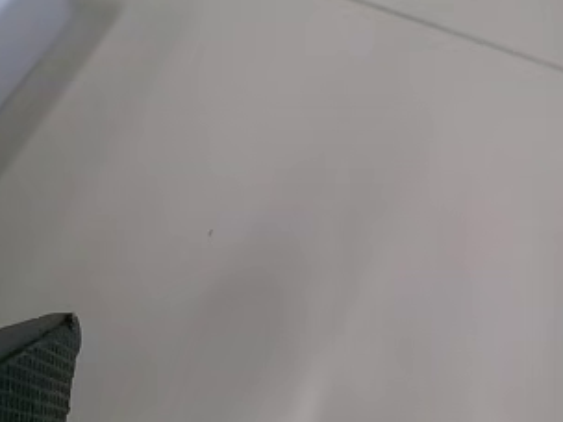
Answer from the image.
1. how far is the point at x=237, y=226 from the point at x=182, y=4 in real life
It comes to 10.0 centimetres.
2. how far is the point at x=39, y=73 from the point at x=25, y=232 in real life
It comes to 6.4 centimetres.
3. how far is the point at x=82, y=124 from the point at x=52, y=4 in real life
It comes to 4.6 centimetres.
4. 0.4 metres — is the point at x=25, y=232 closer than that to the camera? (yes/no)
yes
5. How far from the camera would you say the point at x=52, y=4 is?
Roughly 24.6 centimetres from the viewpoint.
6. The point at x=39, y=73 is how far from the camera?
Roughly 24.3 centimetres from the viewpoint.
